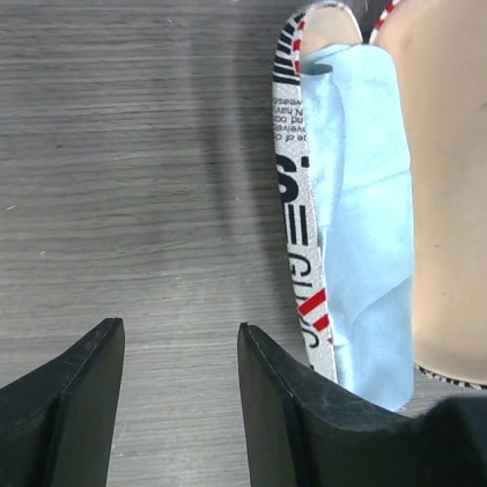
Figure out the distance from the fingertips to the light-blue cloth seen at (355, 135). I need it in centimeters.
about 10 cm
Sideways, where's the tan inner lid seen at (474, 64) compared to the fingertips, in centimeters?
right by 10 cm
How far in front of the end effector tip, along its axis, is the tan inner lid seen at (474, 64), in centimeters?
about 7 cm
